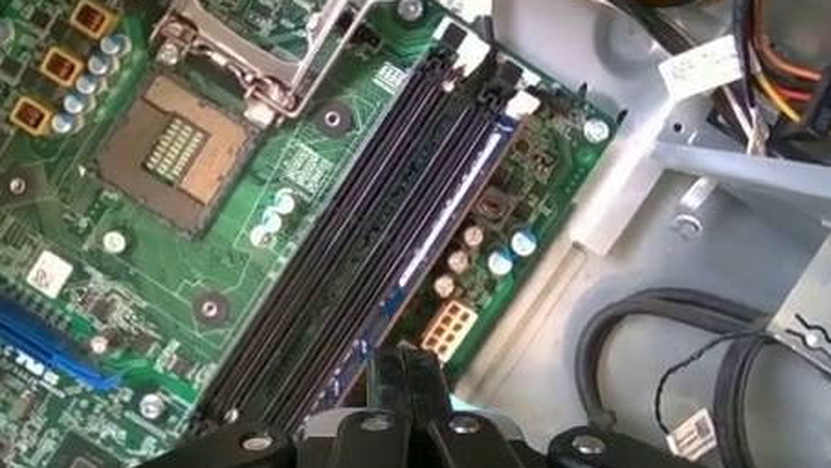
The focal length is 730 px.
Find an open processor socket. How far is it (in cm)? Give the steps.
Position in the image: (178, 142)
Endpoints: (123, 121), (226, 185)
Span in pixels = sqrt((226 - 123)^2 + (185 - 121)^2) = 121 px
Physical span: about 3.9 cm
Distance from the camera = focal length * physical span / span in pixels = 730 * 3.9 / 121 = 23.5 cm
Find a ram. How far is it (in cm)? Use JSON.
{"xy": [448, 222], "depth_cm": 21.0}
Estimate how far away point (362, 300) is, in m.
0.235
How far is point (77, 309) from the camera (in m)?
0.242
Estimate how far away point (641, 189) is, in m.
0.243
